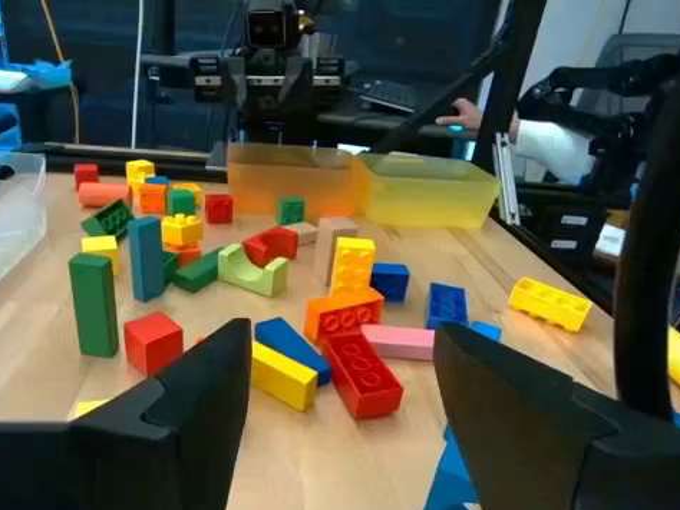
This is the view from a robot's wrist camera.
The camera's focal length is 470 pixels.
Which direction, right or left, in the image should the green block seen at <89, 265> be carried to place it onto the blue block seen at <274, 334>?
Right
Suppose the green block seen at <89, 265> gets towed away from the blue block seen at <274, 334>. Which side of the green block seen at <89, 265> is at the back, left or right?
Right
